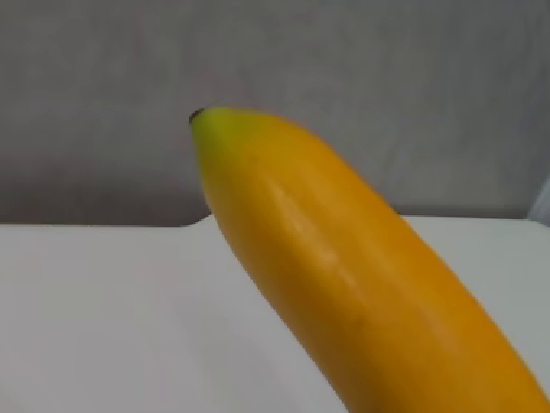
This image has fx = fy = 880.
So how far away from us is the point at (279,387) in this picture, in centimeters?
Looking through the camera, the point at (279,387) is about 47.8 cm away.
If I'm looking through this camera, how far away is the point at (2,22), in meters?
The distance between the lens and the point at (2,22) is 0.484 m.
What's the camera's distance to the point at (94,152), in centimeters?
In this image, the depth of the point at (94,152) is roughly 57.5 cm.
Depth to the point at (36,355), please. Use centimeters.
The distance between the lens and the point at (36,355) is 43.3 cm.
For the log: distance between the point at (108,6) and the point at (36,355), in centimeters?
The distance of the point at (108,6) from the point at (36,355) is about 20.1 cm.
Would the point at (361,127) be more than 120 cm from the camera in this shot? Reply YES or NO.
NO
